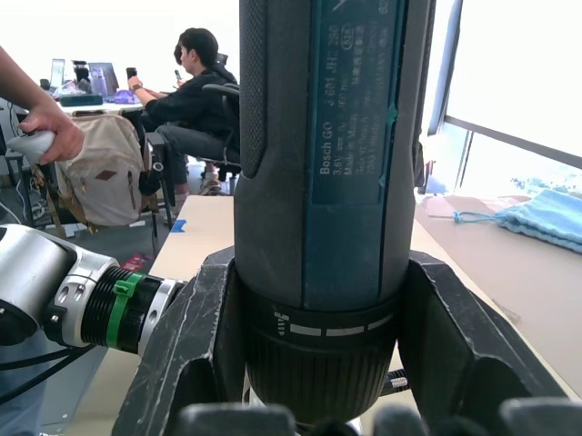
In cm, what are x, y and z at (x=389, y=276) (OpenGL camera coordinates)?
(1.9, -1.2, -7.0)

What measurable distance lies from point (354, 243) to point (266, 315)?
24 millimetres

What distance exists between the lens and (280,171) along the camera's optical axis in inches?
2.46

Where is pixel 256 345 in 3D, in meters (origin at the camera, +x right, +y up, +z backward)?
(-0.008, -0.029, -0.078)

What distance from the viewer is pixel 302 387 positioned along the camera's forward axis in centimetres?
7.6

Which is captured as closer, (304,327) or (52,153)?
(304,327)

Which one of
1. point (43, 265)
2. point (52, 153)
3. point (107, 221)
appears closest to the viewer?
point (43, 265)

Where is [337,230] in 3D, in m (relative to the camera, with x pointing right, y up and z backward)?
(0.008, -0.003, -0.063)

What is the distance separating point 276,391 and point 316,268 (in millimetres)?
34

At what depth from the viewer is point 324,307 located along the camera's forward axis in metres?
0.07

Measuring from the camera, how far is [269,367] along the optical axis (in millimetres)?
78

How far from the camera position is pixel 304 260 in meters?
0.07

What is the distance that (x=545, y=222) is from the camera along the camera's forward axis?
0.55 m

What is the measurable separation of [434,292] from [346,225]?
22 mm

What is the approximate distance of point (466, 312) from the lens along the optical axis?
62mm

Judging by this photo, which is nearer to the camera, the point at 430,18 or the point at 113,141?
the point at 430,18

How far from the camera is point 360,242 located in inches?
2.54

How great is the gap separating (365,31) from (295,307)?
4.9 centimetres

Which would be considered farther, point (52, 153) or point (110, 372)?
point (52, 153)

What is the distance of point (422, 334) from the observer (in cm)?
7.1

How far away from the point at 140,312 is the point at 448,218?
20.42 inches

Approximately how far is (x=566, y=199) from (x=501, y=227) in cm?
17.0

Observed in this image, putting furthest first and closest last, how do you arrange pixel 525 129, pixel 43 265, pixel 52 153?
pixel 525 129 → pixel 52 153 → pixel 43 265
